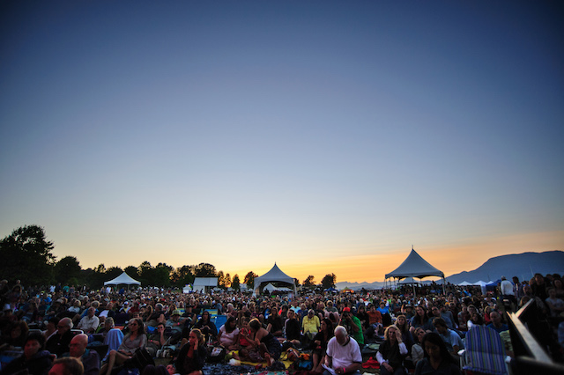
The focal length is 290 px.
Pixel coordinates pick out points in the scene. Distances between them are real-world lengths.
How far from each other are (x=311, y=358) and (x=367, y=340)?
14.3 ft

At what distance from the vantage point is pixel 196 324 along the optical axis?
9.78 m

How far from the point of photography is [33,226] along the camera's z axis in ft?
186

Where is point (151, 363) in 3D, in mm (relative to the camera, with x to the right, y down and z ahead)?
(-2417, 3264, 5344)

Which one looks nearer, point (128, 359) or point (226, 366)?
point (128, 359)

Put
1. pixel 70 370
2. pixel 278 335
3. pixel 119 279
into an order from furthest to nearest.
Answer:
1. pixel 119 279
2. pixel 278 335
3. pixel 70 370

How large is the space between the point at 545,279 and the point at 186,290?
50369mm

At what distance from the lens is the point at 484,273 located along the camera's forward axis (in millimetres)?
60188

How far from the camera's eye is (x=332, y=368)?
6016 millimetres

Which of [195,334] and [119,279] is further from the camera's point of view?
[119,279]

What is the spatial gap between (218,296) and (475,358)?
2676cm

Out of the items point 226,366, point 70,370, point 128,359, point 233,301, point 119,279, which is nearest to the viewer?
point 70,370

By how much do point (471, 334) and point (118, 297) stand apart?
26771 mm

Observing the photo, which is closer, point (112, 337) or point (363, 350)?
point (112, 337)

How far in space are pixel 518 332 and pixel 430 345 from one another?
283 centimetres

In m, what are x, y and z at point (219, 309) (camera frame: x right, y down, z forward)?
(-3.37, 6.61, 15.67)

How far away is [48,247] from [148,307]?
62.7 metres

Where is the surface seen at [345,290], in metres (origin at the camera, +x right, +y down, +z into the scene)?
(8.61, 13.83, 38.97)

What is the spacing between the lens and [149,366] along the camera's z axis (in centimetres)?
479

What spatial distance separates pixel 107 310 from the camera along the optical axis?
11969 mm

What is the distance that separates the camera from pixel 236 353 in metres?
8.48

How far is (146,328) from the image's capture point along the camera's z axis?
993 centimetres

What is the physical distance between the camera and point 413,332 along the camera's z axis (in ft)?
22.9
